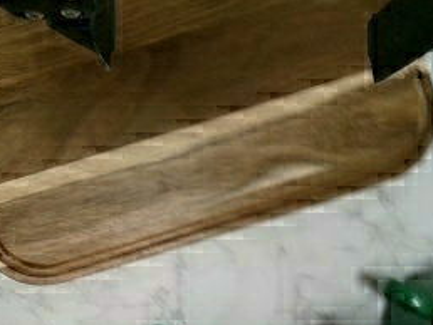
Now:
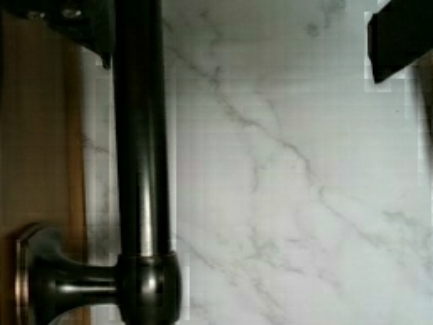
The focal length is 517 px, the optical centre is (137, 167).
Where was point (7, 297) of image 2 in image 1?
out of view
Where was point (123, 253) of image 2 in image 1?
out of view
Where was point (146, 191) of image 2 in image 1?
out of view
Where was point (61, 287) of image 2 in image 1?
out of view
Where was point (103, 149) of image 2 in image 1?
out of view
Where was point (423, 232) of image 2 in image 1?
out of view
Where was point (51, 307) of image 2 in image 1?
out of view
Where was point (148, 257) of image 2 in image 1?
out of view
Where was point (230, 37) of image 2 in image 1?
out of view
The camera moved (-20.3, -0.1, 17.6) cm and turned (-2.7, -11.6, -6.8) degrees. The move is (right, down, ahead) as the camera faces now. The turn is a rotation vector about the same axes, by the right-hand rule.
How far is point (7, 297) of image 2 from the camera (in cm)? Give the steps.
Match in image 1: out of view, so can't triangulate
Estimated depth ≈ 19.1 cm
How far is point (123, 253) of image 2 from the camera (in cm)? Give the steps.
Match in image 1: out of view, so can't triangulate
Estimated depth ≈ 21.4 cm
